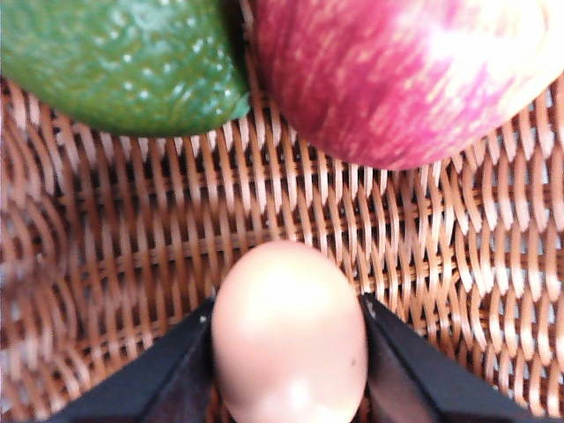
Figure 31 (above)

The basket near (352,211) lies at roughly 5.5 inches from the camera.
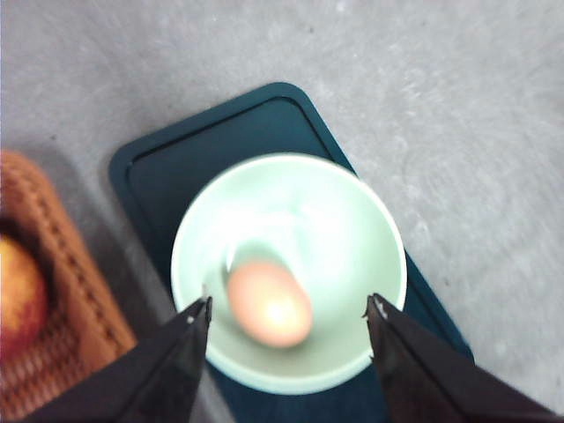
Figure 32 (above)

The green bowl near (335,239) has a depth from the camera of 11.4 inches.
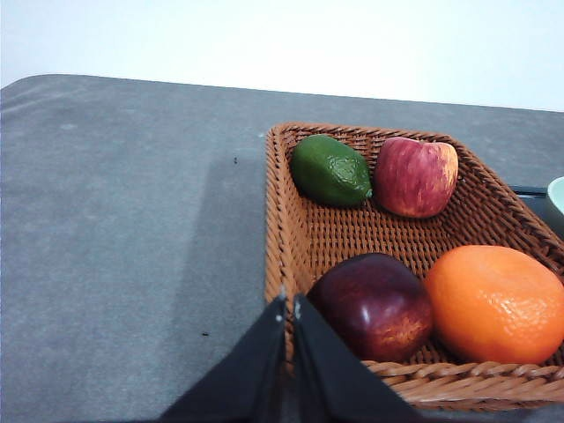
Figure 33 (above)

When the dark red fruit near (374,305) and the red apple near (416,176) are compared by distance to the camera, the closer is the dark red fruit.
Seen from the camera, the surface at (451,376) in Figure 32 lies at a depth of 3.2 inches.
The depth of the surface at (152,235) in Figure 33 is 13.1 inches.
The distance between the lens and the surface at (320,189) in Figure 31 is 5.4 inches.
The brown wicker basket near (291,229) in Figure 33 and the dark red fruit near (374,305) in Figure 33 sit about 3.2 inches from each other.
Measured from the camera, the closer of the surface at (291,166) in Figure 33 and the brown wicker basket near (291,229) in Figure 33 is the brown wicker basket near (291,229) in Figure 33.
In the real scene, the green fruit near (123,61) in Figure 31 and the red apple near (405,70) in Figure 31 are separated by 2.1 inches, point to point.
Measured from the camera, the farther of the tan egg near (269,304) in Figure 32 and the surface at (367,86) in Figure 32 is the surface at (367,86) in Figure 32.
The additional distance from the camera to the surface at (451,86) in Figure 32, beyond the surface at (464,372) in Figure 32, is 11.1 inches.
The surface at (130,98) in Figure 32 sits 12.4 inches from the camera.
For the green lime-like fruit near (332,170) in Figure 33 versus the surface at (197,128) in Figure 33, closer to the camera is the green lime-like fruit near (332,170) in Figure 33.
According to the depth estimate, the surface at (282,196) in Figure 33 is 10.9 inches from the camera.
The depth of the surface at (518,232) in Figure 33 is 11.6 inches.
